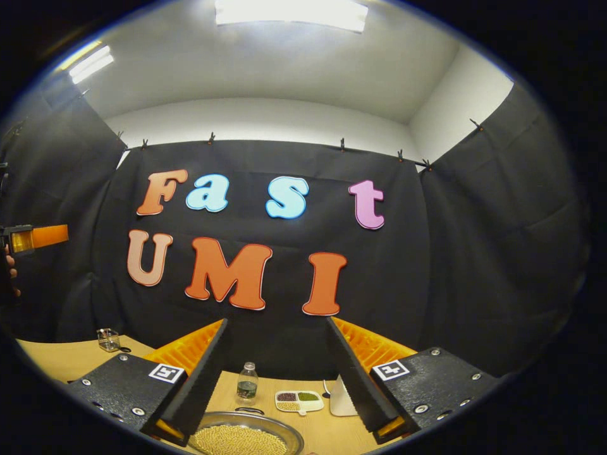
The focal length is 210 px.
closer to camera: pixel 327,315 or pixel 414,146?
pixel 327,315

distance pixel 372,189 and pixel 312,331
80.6cm

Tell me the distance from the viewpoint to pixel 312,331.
74.6cm

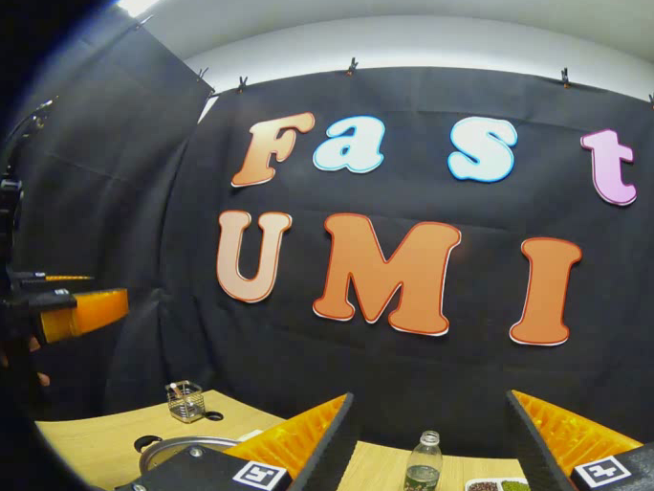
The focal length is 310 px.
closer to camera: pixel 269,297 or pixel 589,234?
pixel 589,234

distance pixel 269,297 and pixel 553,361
77.8cm

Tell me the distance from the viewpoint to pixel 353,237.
78.3cm

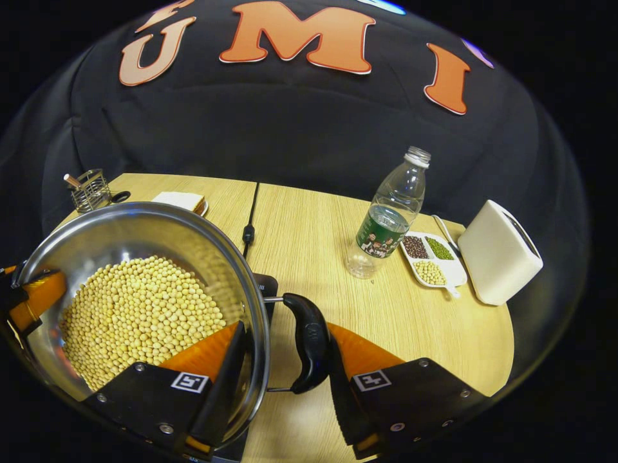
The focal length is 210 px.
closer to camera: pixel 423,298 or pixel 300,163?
pixel 423,298

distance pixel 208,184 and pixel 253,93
28.0cm

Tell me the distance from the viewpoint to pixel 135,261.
16.8cm

